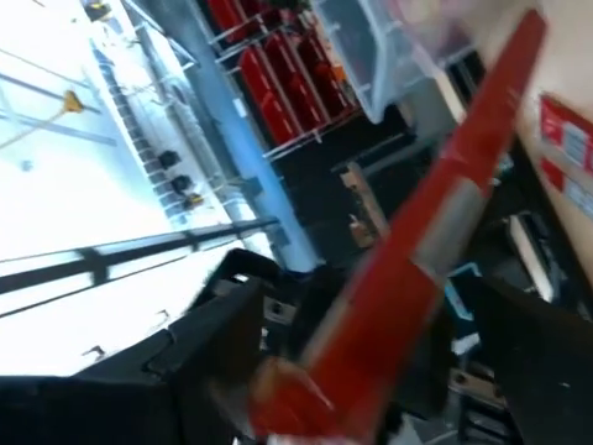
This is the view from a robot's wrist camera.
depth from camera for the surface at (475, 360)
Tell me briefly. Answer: Somewhere near 8.3 in.
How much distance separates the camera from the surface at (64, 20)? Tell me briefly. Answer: Depth: 176.5 in.
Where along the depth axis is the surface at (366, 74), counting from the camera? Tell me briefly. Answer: About 19.1 in.
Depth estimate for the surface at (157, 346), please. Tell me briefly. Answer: Maybe 2.7 in.
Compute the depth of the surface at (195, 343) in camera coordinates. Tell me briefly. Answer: Its depth is about 2.7 in.
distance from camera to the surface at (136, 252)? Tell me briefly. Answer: 94.5 in or so.
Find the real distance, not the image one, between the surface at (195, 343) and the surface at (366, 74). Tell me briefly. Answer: Estimated: 18.6 in.
